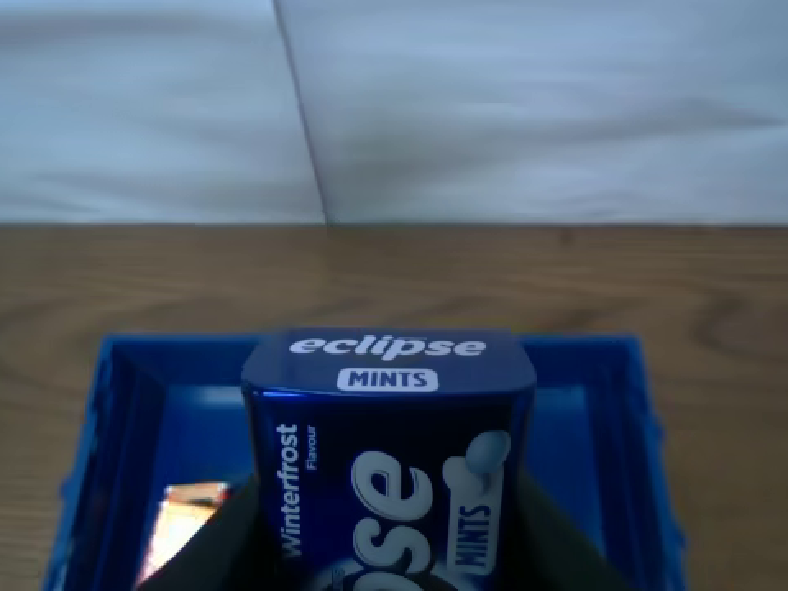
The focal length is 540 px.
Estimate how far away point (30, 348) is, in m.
0.381
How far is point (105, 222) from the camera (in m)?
0.420
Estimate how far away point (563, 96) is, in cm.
29.1
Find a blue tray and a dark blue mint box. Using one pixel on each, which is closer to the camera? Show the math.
Blue tray: at (166, 427), depth ≈ 34.3 cm
Dark blue mint box: at (389, 409), depth ≈ 5.8 cm
Depths: 5.8 < 34.3
Answer: dark blue mint box
